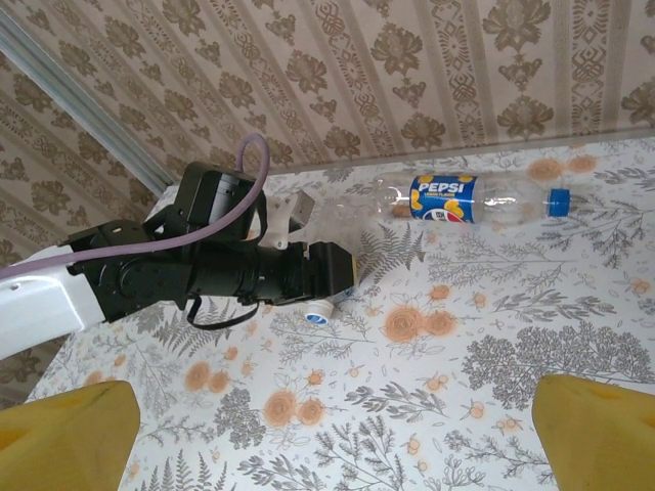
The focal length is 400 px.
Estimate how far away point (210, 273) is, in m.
0.358
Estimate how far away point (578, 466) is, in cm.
7.9
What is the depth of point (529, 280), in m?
0.426
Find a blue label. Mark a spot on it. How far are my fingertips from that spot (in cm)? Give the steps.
Where the fingertips would meet: at (335, 397), depth ≈ 9.3 cm
Blue label: at (442, 198), depth ≈ 47.2 cm
Forward = object depth - fingertip depth = 47.2 - 9.3 = 37.9 cm
Right of the fingertips ≈ 13.1 cm
Down from the fingertips ≈ -9.0 cm
Total distance = sqrt(forward^2 + right^2 + down^2) = sqrt(37.9^2 + 13.1^2 + (-9.0)^2) = 41.1 cm
